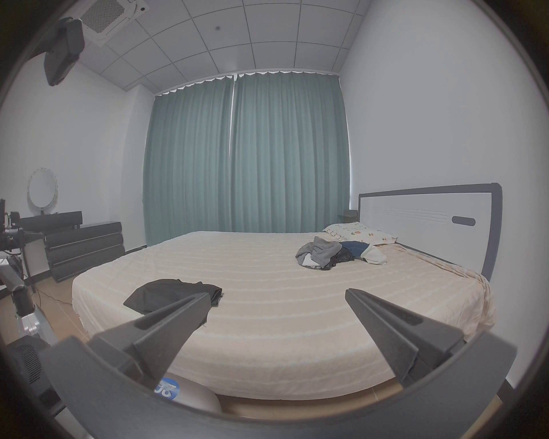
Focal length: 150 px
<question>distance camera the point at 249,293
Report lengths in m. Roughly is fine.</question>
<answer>0.51 m</answer>
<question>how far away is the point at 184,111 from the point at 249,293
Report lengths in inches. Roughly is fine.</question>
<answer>111 in</answer>
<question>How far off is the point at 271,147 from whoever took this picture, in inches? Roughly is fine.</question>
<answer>75 in</answer>
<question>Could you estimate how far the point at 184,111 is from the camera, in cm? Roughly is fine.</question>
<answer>187 cm</answer>
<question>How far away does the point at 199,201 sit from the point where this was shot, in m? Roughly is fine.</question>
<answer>2.02 m</answer>
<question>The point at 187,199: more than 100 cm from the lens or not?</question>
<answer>Yes</answer>
